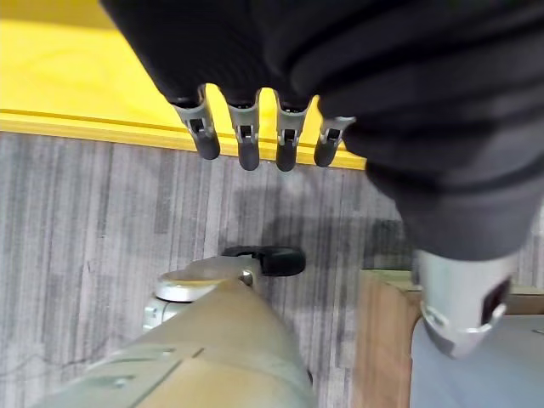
Quick one: depth of the point at 308,194 (metres)?
around 0.611 m
Let me know how far beyond the point at 521,240 the point at 144,120 sits along the viewing direction. (in metres)
around 0.308 m
Where along the depth axis is the point at 517,166, counting from the camera (metres)?
around 0.055 m
Find the depth of the point at 495,237. (in metres)
around 0.068 m
which is deeper the point at 439,302 or the point at 405,303
the point at 405,303
